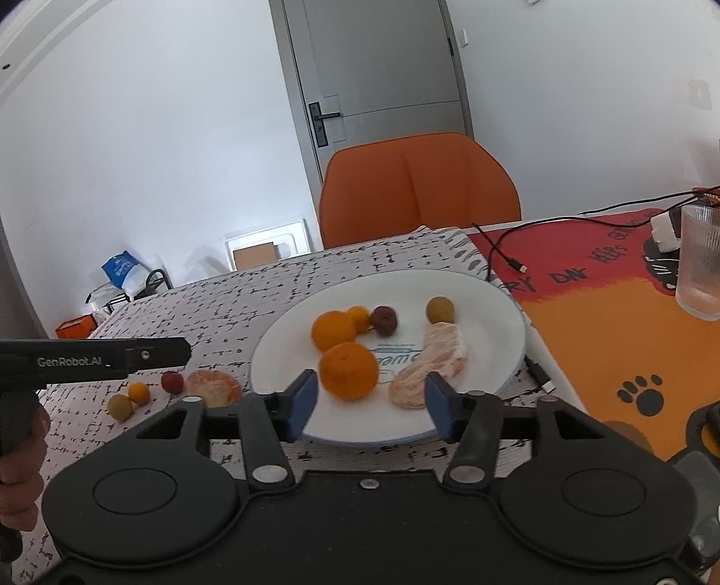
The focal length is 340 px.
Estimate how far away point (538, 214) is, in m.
1.160
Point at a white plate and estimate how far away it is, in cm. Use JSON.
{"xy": [491, 321], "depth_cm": 25.1}
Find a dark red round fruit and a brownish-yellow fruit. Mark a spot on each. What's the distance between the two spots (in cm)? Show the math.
Dark red round fruit: pixel (383, 317), depth ~ 29.9 cm
Brownish-yellow fruit: pixel (441, 309), depth ~ 28.5 cm
Difference in the image plane ~ 5.0 cm
Depth difference = 29.9 - 28.5 = 1.4 cm
Straight-line distance = sqrt(difference in the image plane**2 + depth difference**2) = sqrt(5.0**2 + 1.4**2) = 5.2 cm
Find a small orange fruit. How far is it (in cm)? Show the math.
Pixel: (348, 366)
Edge pixels: (323, 354), (374, 387)
Apparent size = sqrt((374 - 323)**2 + (387 - 354)**2) = 61 px
True size ~ 4.3 cm
Distance = focal length * true size / apparent size = 340 * 4.3 / 61 = 24.0 cm
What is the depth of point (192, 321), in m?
0.415
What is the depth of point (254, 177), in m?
1.640
